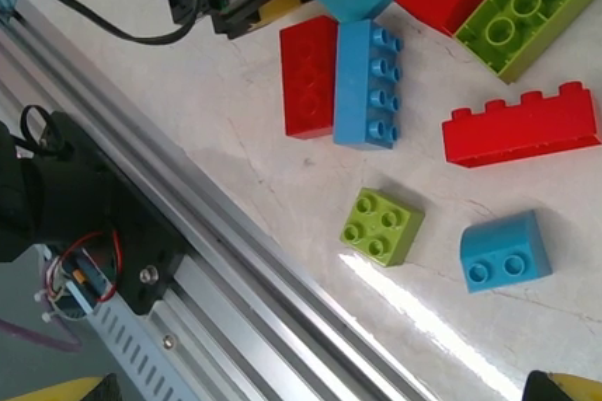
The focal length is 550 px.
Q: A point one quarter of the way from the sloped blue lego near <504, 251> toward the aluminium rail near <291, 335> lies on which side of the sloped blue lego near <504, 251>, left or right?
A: left
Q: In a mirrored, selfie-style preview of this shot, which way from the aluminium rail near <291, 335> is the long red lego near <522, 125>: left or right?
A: left
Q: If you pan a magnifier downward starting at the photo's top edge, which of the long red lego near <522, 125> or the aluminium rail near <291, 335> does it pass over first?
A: the long red lego
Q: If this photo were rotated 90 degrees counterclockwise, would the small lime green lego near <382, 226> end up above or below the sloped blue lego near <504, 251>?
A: below
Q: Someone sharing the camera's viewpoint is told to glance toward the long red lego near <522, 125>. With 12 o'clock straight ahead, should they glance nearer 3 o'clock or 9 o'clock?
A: 3 o'clock
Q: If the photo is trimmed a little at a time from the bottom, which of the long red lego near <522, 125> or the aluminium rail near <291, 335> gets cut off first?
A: the aluminium rail
